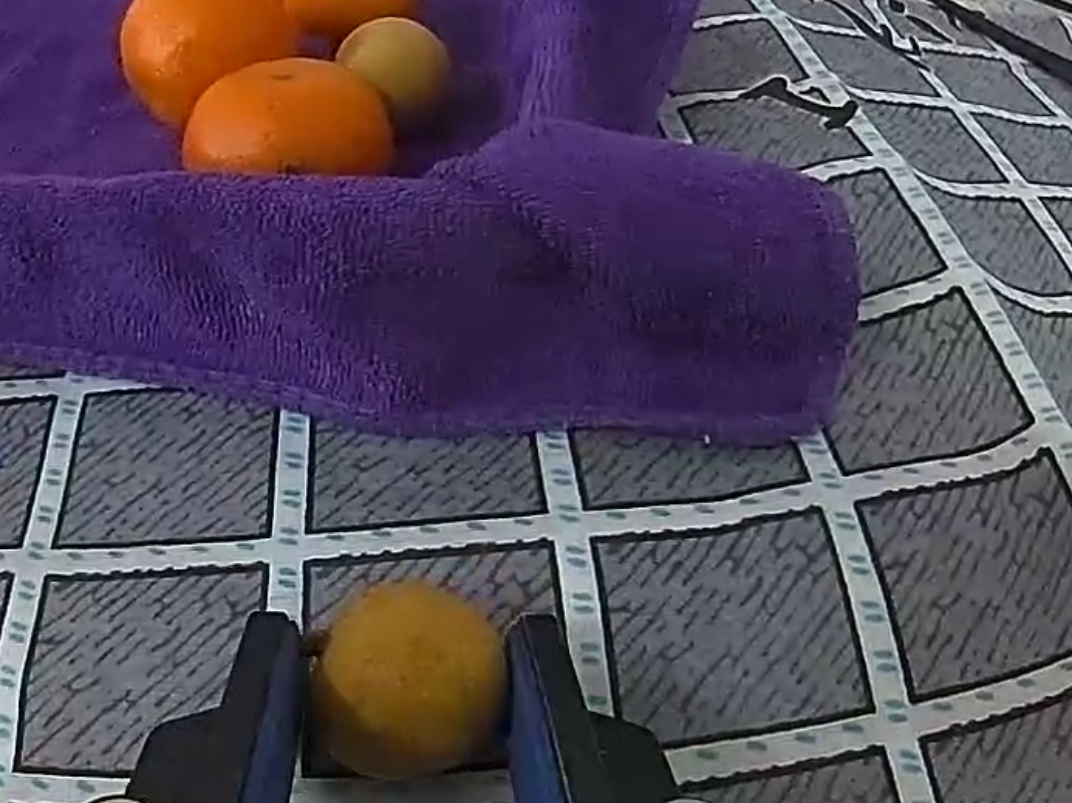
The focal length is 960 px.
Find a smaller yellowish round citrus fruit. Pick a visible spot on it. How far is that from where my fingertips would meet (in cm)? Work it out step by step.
Where the fingertips would meet: at (410, 664), depth ≈ 12.9 cm
Smaller yellowish round citrus fruit: at (409, 698), depth ≈ 10.8 cm
Forward = object depth - fingertip depth = 10.8 - 12.9 = -2.1 cm
Right of the fingertips ≈ 0.0 cm
Down from the fingertips ≈ -0.2 cm
Distance = √(forward² + right² + down²) = √((-2.1)² + 0.0² + (-0.2)²) = 2.1 cm
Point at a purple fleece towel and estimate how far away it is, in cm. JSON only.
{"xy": [107, 262], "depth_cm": 15.6}
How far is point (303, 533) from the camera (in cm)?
14.6
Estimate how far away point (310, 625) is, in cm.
13.3
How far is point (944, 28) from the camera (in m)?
0.25
